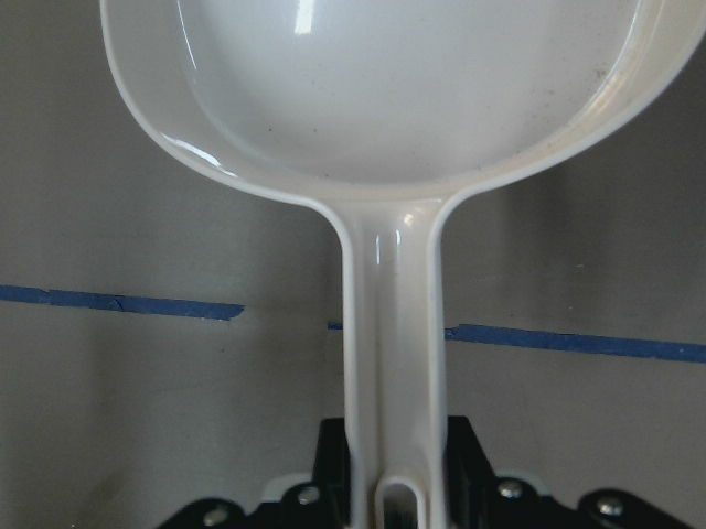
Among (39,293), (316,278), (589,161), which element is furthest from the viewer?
(39,293)

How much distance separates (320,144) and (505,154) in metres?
0.076

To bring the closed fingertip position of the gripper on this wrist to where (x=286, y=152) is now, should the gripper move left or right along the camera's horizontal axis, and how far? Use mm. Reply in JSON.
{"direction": "left", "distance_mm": 41}

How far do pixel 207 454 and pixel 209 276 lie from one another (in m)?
0.112

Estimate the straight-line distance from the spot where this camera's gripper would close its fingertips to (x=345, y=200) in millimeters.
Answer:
79

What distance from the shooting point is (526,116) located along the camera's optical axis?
0.668ft

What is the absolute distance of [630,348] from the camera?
0.270 meters

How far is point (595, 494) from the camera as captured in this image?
0.109 meters

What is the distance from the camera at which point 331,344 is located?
295 mm

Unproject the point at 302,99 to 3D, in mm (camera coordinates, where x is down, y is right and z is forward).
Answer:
(-71, -22, 220)

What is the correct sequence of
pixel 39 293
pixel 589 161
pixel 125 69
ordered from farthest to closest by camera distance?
pixel 39 293
pixel 589 161
pixel 125 69

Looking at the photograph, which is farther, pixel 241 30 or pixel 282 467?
pixel 282 467

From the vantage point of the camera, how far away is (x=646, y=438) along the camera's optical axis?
27.5cm

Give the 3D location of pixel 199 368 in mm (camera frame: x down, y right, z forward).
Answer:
(63, -94, 310)

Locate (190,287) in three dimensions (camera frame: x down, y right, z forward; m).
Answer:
(0.013, -0.098, 0.304)

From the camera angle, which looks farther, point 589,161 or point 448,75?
point 589,161

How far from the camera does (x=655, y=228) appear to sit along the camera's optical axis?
260 millimetres

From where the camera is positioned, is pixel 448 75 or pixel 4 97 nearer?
pixel 448 75

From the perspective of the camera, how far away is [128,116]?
29.5cm

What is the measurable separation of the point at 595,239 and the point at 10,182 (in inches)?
13.38

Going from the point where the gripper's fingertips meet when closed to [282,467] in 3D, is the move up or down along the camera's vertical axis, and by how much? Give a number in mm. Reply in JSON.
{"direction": "down", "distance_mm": 66}

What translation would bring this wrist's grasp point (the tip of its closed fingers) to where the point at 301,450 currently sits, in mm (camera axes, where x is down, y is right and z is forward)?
(54, -44, 147)

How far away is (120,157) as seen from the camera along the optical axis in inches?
11.77

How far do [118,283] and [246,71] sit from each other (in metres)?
0.163

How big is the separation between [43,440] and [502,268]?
1.019ft

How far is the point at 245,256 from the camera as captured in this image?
11.65 inches

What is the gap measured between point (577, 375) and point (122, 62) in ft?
0.848
